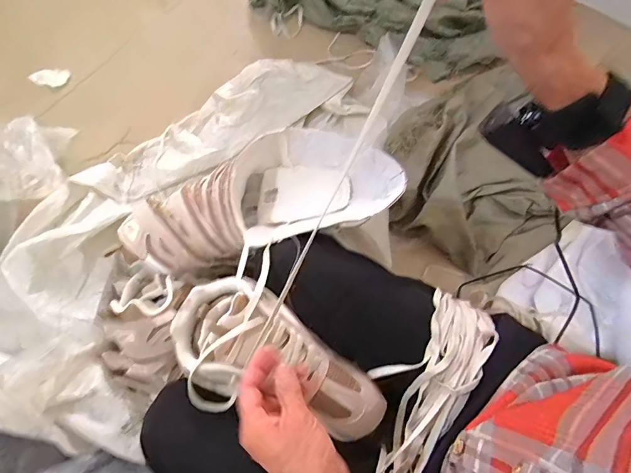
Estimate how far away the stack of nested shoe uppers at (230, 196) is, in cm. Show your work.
Edges: (126, 249), (387, 154)
Physical size ≈ 39.3 cm
Size in pixels = √((387 - 126)² + (249 - 154)²) = 278 px
Focal length ≈ 380 px
Depth = focal length × physical size / size in pixels = 380 × 39.3 / 278 = 53.7 cm
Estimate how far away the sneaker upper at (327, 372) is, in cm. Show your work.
Edges: (169, 329), (385, 399)
Physical size ≈ 24.4 cm
Size in pixels = √((385 - 169)² + (399 - 329)²) = 227 px
Depth = focal length × physical size / size in pixels = 380 × 24.4 / 227 = 40.8 cm
